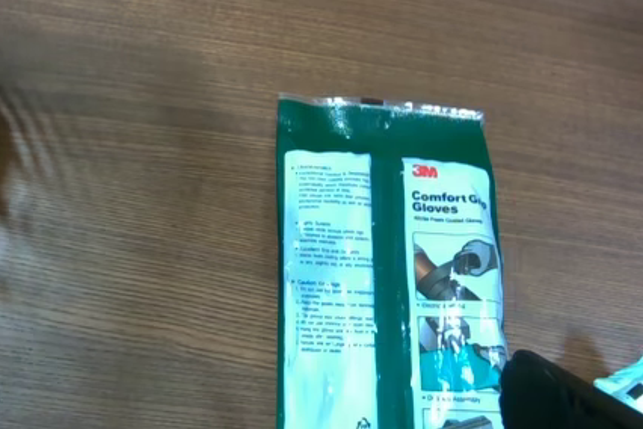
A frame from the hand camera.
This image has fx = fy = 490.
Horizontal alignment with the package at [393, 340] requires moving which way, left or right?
For the package at [393, 340], it's right.
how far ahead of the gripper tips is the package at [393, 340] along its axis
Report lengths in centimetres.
About 13 cm.
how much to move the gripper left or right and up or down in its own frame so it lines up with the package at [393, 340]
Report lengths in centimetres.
Shift 8 cm to the right and 11 cm down.
